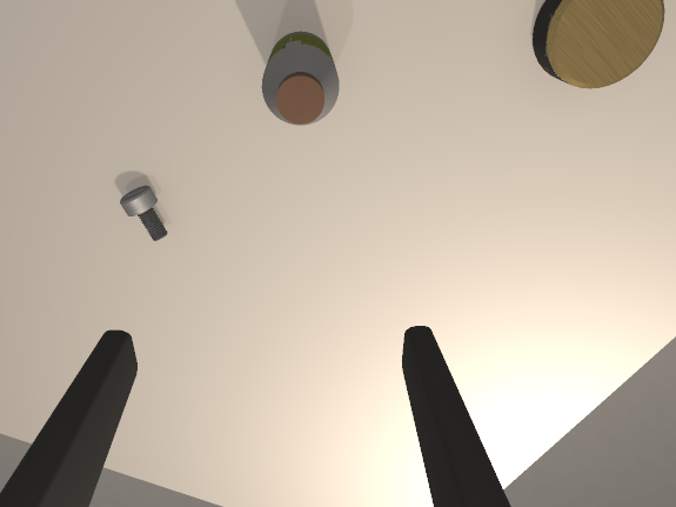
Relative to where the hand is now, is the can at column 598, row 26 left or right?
right
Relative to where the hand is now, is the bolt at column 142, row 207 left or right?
left
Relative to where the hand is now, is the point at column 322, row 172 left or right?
right
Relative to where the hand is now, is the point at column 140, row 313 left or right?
left
